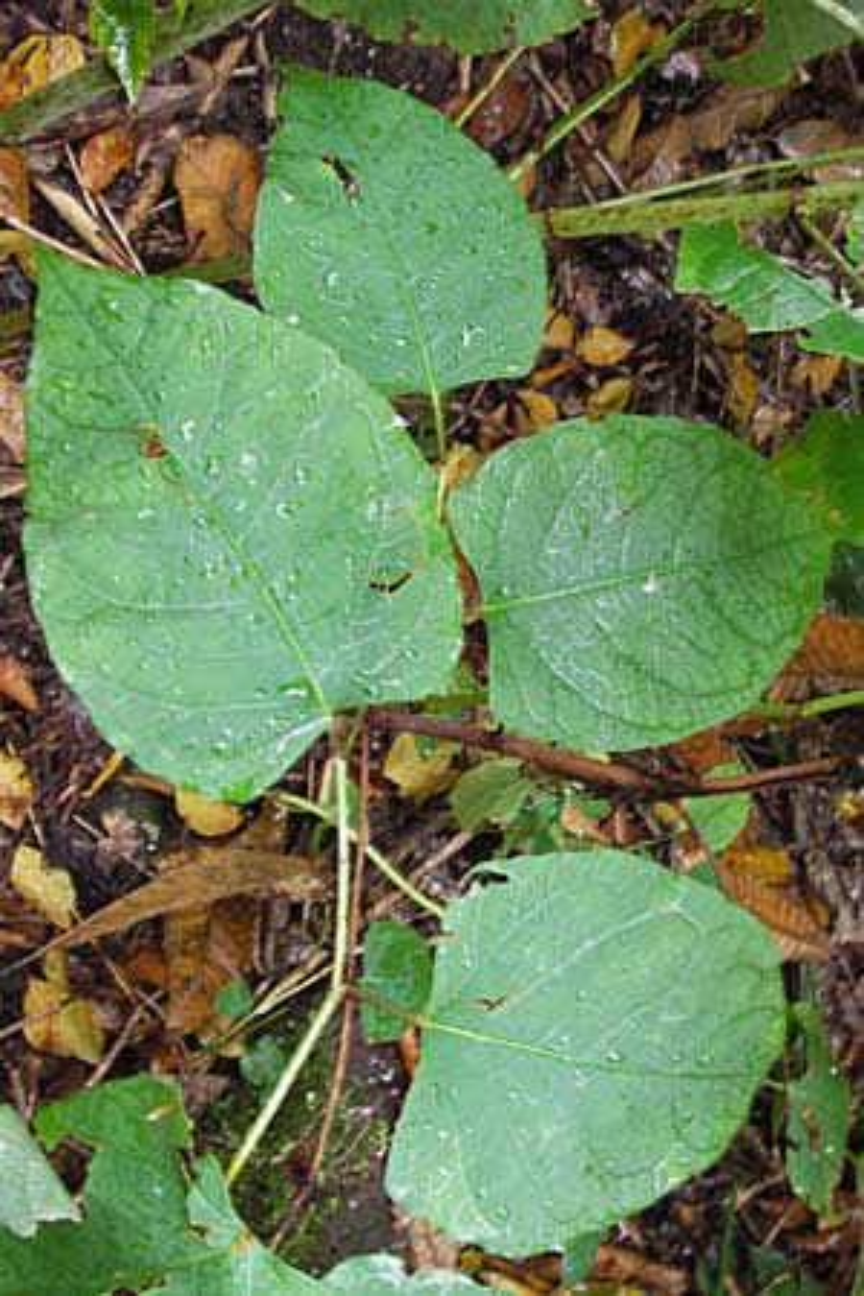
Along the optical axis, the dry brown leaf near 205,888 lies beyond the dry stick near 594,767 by 14.8 centimetres.
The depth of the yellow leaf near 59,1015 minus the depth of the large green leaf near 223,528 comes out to 24.5 centimetres.
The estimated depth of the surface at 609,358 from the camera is 88.0 centimetres.
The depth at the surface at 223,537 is 53.0 centimetres.
